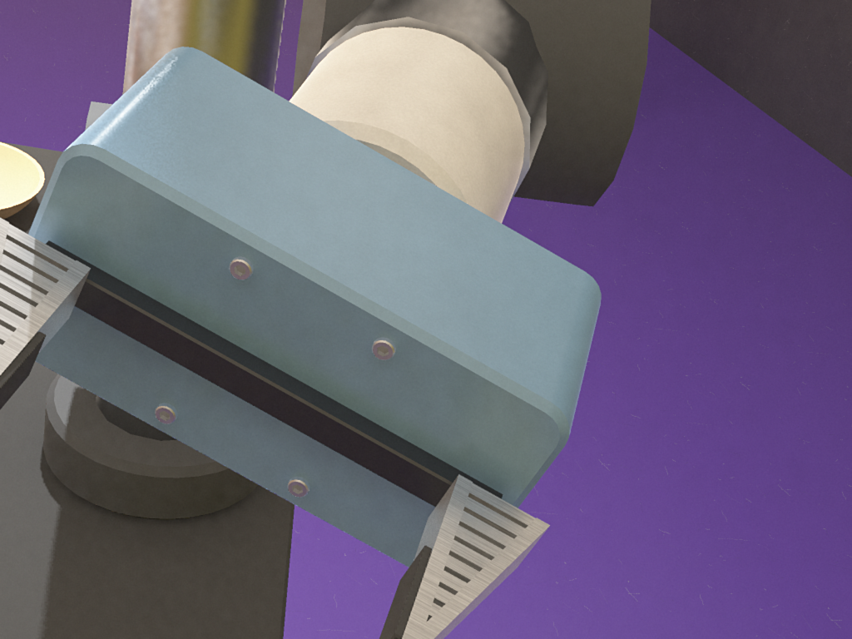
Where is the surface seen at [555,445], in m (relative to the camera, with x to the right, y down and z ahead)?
(0.027, 0.027, 0.305)

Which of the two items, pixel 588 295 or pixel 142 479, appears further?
pixel 142 479

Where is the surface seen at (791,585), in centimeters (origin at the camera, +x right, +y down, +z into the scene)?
(51.4, 37.4, 202.3)

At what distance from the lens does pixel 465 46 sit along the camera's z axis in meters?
0.404

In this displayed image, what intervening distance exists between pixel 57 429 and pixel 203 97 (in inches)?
17.79

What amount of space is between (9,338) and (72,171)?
0.133ft

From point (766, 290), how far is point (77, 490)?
7.249 feet

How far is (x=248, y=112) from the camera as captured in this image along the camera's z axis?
33.1cm

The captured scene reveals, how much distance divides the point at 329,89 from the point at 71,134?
2.520 meters

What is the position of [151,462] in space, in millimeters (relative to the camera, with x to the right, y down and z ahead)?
(-139, 72, 730)

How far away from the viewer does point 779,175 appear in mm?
3285

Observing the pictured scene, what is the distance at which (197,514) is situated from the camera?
2.457 feet

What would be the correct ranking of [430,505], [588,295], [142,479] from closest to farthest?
[430,505], [588,295], [142,479]

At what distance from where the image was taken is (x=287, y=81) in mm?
3204

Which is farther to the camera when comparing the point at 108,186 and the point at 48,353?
the point at 48,353

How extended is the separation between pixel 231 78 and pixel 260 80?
344mm

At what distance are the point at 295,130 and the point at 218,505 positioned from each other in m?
0.449

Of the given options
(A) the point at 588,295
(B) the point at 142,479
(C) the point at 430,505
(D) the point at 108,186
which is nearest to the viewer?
(D) the point at 108,186

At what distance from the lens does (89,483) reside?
737 mm

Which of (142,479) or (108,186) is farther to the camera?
(142,479)

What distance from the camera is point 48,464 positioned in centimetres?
76.1

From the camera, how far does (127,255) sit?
0.304m

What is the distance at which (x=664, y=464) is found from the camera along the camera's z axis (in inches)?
87.25
